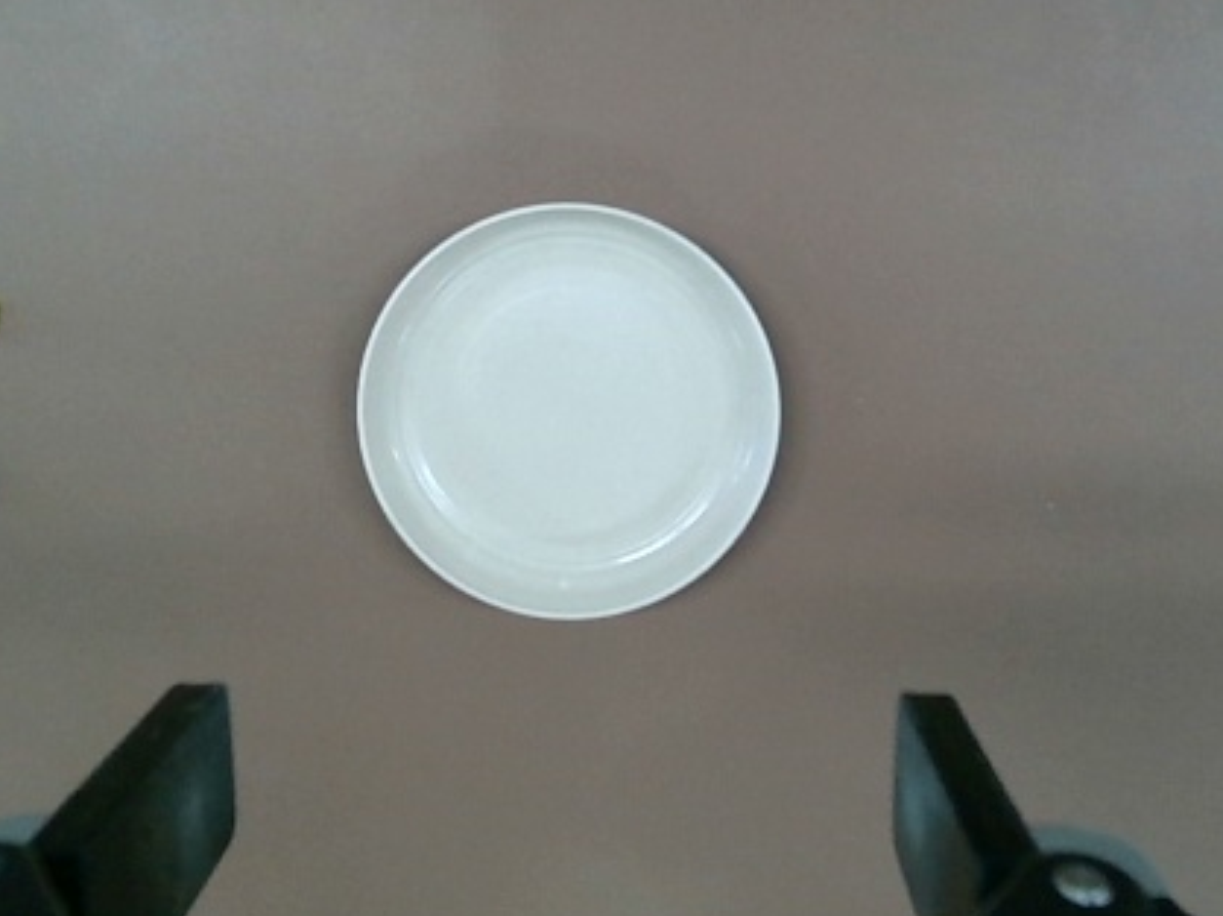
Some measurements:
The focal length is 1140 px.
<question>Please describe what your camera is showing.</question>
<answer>A round, off-white plate sits empty on a plain brownish-grey surface, with two dark gripper fingers at the bottom corners.</answer>
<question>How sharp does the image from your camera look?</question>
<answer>Slightly soft and grainy</answer>
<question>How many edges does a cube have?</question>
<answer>Twelve edges</answer>
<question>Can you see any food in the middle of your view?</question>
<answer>No, there is no food there.</answer>
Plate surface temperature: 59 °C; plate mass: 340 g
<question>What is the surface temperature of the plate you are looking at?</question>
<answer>The plate's surface temperature is 59 °C.</answer>
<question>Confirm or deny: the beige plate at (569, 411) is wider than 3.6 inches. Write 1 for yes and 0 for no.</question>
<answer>1</answer>
